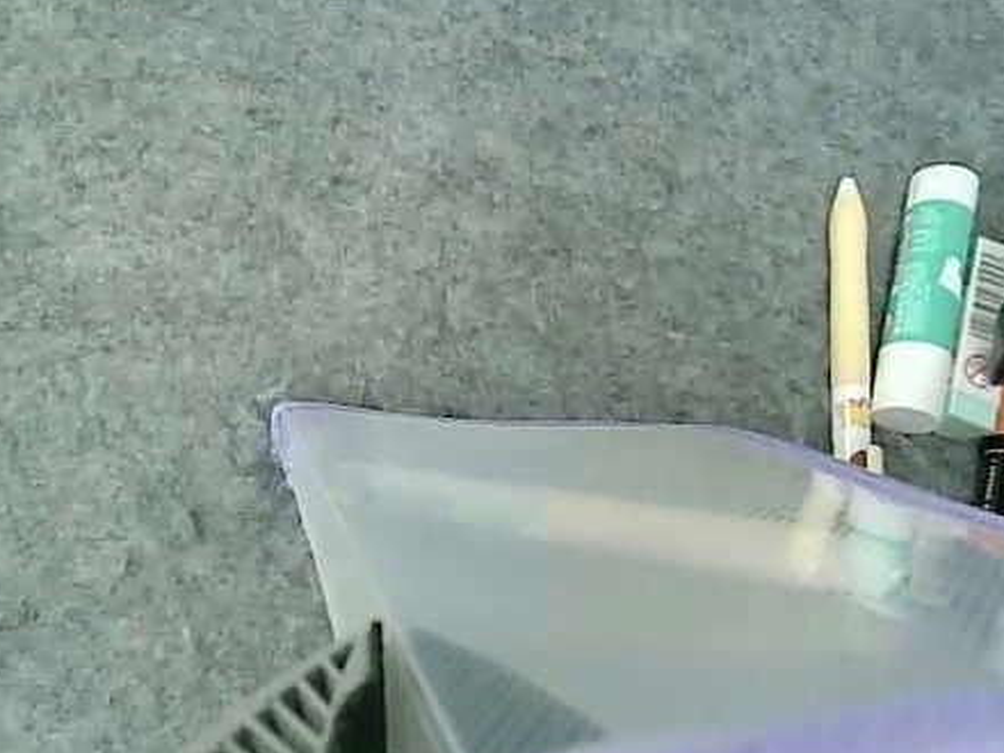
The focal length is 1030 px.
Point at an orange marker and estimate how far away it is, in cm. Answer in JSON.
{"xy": [1000, 457], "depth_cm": 30.6}
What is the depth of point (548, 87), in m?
0.309
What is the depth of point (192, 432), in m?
0.268
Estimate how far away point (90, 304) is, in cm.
26.9
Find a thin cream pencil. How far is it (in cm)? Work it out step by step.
Pixel: (847, 211)
Opposite edges: (847, 176), (852, 462)
Size in pixels = sqrt((852 - 847)**2 + (462 - 176)**2) = 286 px
Real size ~ 9.1 cm
Depth = focal length * real size / size in pixels = 1030 * 9.1 / 286 = 32.8 cm
